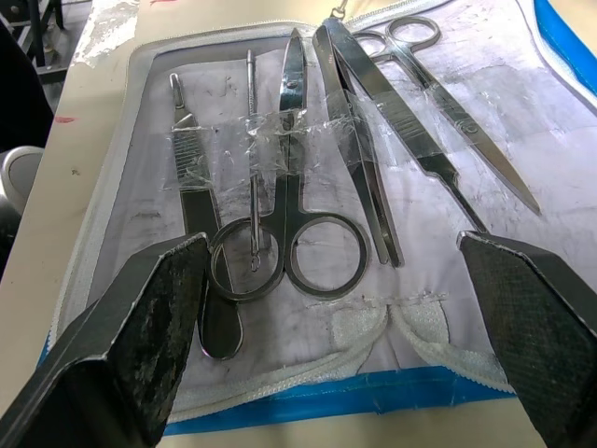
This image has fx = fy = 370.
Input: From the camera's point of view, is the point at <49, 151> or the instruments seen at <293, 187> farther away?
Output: The point at <49, 151>
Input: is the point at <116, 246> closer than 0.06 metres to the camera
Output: No
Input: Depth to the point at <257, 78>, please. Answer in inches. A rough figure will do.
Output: Approximately 6 inches
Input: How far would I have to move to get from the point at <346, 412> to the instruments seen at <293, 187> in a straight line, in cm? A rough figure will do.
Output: Approximately 6 centimetres
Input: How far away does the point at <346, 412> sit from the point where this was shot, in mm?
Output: Approximately 83 millimetres
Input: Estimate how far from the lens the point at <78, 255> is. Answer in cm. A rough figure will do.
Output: Approximately 11 centimetres
